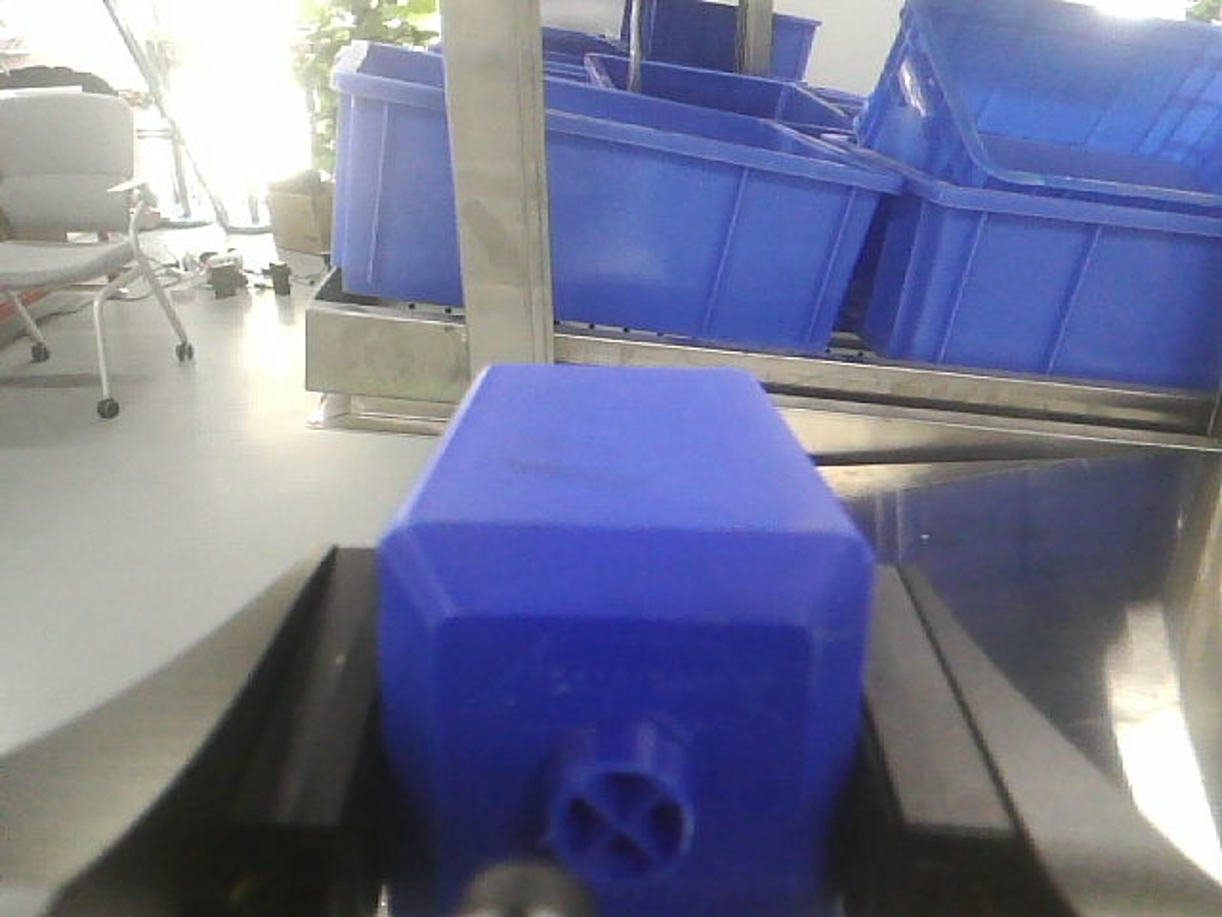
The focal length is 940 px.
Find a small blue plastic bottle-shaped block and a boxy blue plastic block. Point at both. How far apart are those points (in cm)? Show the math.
Small blue plastic bottle-shaped block: pixel (625, 572), depth ≈ 7.6 cm
Boxy blue plastic block: pixel (995, 277), depth ≈ 78.4 cm
Difference in the image plane ≈ 35.6 cm
Depth difference = 78.4 - 7.6 = 70.8 cm
Distance = √(difference in the image plane² + depth difference²) = √(35.6² + 70.8²) = 79.2 cm
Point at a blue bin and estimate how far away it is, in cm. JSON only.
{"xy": [707, 224], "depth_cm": 79.1}
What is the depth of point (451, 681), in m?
0.076
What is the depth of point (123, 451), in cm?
240.8
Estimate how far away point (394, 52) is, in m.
0.810
